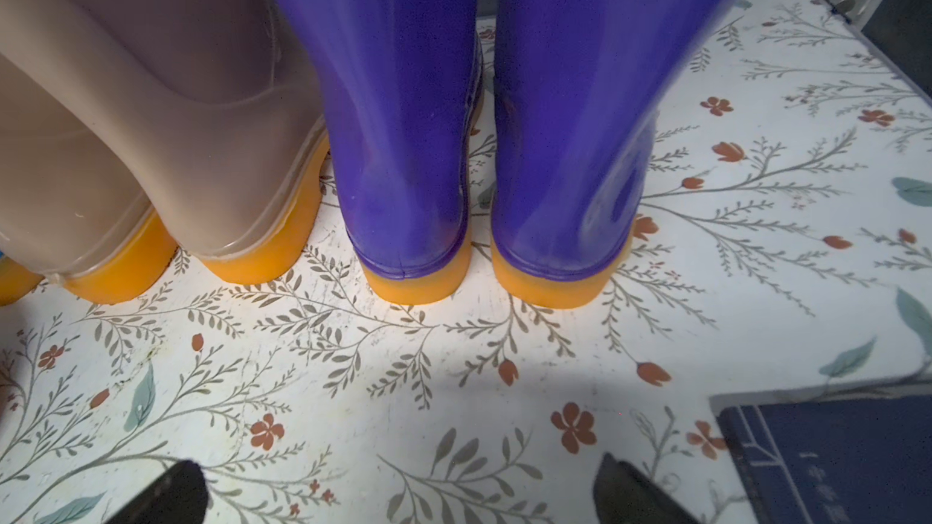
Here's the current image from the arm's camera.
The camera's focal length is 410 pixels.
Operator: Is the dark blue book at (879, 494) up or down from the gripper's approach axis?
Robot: down
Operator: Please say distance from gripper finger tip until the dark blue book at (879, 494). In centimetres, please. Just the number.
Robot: 14.7
